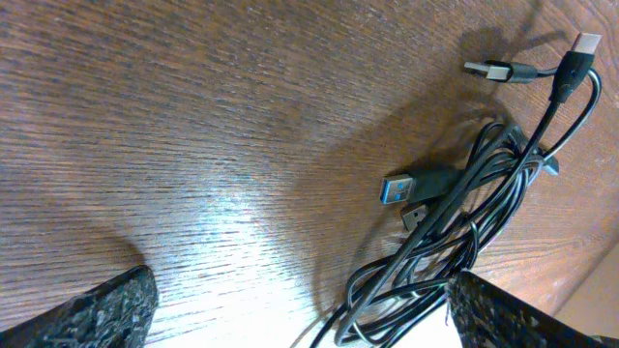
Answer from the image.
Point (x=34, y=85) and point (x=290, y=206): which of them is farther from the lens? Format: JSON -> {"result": "point (x=290, y=206)"}
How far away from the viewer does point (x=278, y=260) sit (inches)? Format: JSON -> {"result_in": 5}
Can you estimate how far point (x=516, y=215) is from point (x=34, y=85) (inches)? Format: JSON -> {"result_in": 12}
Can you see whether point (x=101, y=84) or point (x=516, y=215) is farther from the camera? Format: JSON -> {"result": "point (x=516, y=215)"}
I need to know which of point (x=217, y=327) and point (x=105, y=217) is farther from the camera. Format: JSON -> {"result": "point (x=217, y=327)"}
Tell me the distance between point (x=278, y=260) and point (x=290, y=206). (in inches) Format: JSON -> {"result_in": 1}
